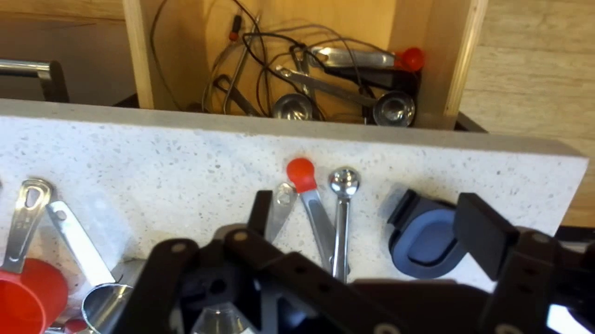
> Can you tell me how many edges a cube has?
Twelve edges
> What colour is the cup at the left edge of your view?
The cup at the left edge is red.
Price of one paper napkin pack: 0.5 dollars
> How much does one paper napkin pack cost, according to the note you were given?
One paper napkin pack costs 0.5 dollars.
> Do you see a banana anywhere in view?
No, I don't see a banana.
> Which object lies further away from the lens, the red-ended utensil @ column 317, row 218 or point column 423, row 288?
the red-ended utensil @ column 317, row 218
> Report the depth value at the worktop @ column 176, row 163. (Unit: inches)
approximately 9.5 in
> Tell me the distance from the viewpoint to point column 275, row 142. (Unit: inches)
approximately 9.2 in
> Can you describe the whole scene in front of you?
I'm looking down at a pale speckled counter with several measuring spoons and cups on it. Beyond its edge is an open wooden drawer holding more utensils and some tangled dark cords. My dark gripper fills part of the bottom of the view.
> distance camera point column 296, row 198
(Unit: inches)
approximately 9.9 in
